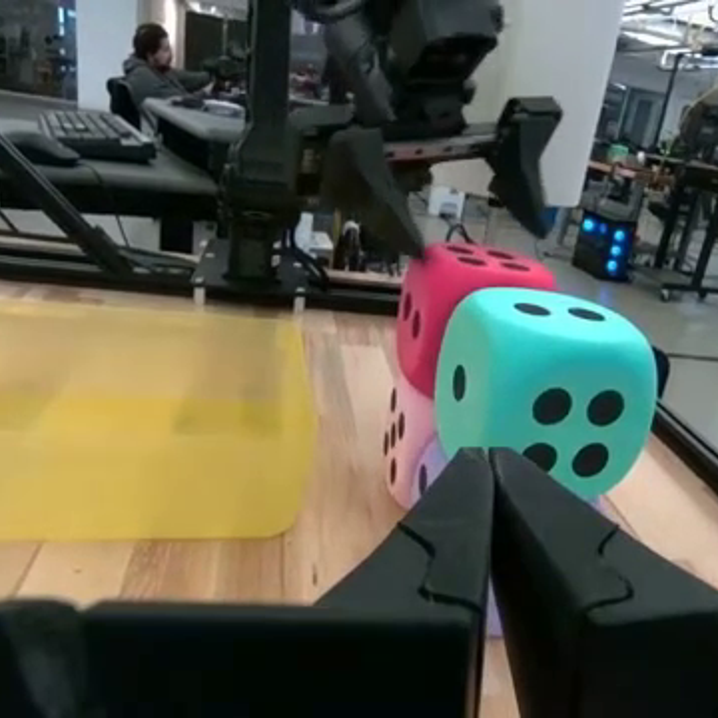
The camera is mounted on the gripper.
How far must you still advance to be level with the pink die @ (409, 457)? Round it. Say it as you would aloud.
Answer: twenty-three centimetres
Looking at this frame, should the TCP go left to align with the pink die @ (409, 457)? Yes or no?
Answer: yes
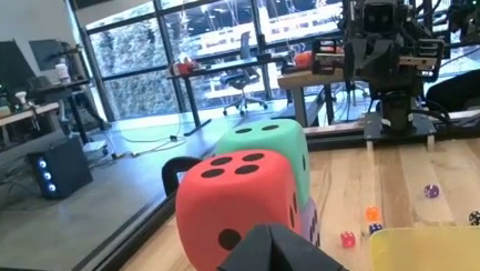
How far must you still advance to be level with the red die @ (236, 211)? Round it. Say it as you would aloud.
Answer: twelve centimetres
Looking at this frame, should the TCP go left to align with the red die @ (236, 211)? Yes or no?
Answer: yes
